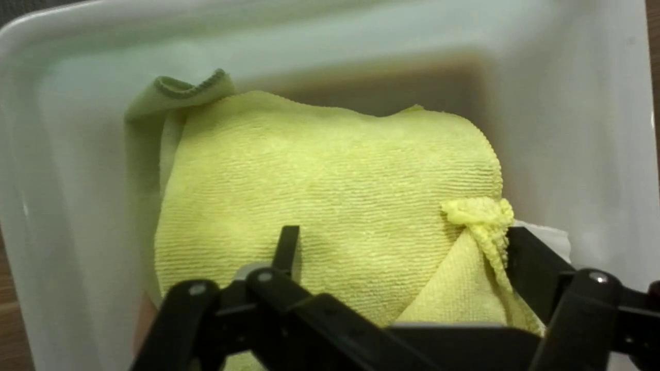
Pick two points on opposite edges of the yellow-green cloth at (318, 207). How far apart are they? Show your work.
Actual size ≈ 15.5 cm
Endpoints: (164, 193), (508, 226)
Size in the image = √((508 - 164)² + (226 - 193)²) = 346 px
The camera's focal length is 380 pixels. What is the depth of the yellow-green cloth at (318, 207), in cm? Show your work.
Depth = focal length · actual size / size in the image = 380 · 15.5 / 346 = 17.0 cm
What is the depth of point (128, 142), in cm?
21.3
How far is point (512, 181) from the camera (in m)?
0.23
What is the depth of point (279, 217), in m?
0.17
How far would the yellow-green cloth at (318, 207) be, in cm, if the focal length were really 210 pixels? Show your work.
Depth = focal length · actual size / size in the image = 210 · 15.5 / 346 = 9.4 cm
